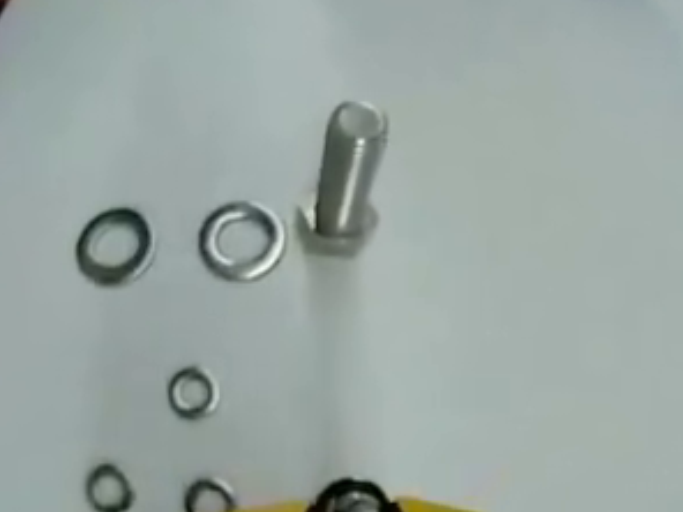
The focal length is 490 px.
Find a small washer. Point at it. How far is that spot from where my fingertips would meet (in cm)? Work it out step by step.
Where the fingertips would meet: at (348, 510), depth ~ 12.5 cm
Small washer: at (231, 268), depth ~ 19.4 cm
Forward = object depth - fingertip depth = 19.4 - 12.5 = 6.9 cm
Right of the fingertips ~ -4.5 cm
Down from the fingertips ~ -6.9 cm
Straight-line distance = sqrt(forward**2 + right**2 + down**2) = sqrt(6.9**2 + (-4.5)**2 + (-6.9)**2) = 10.7 cm
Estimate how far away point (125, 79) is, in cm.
23.4
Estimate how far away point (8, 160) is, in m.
0.21
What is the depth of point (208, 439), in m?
0.17
